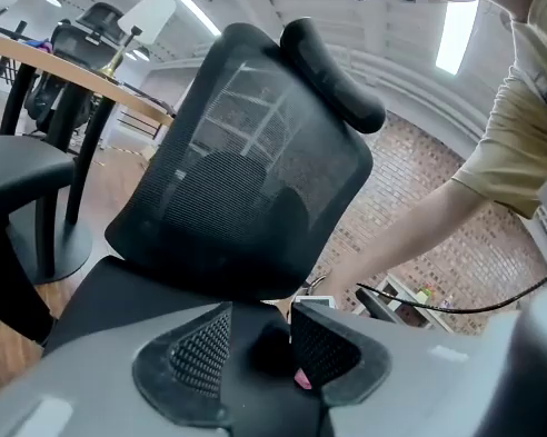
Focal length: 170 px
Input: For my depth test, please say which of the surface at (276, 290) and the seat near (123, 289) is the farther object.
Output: That's the surface at (276, 290).
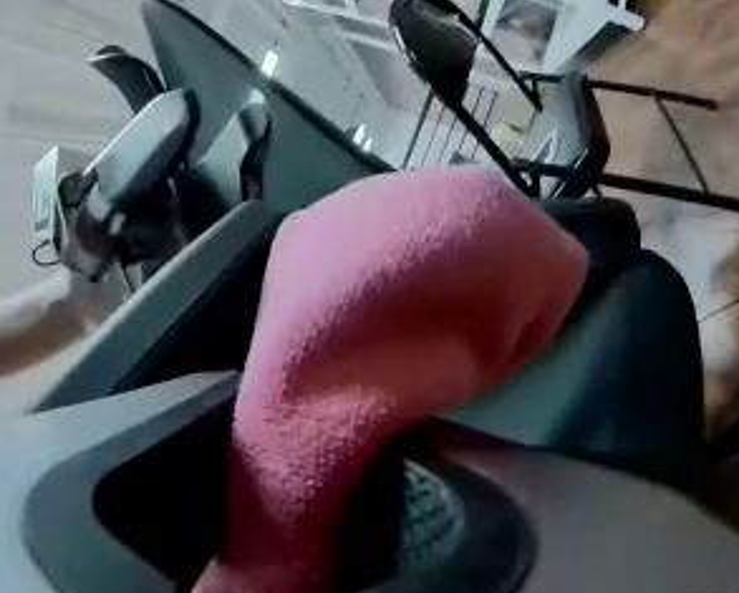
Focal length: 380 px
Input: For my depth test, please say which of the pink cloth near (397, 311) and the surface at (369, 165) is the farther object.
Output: That's the surface at (369, 165).
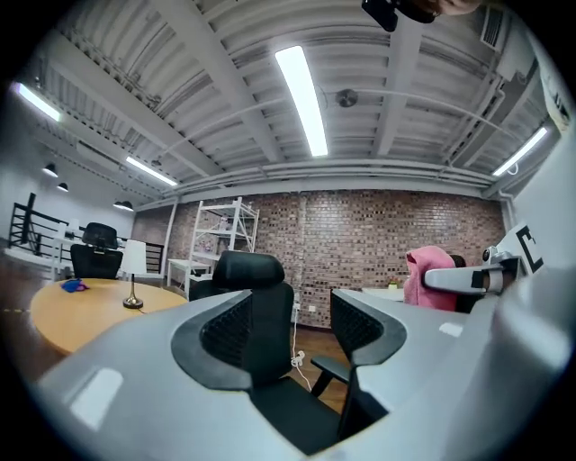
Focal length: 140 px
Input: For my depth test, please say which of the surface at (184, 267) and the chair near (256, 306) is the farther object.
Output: That's the surface at (184, 267).
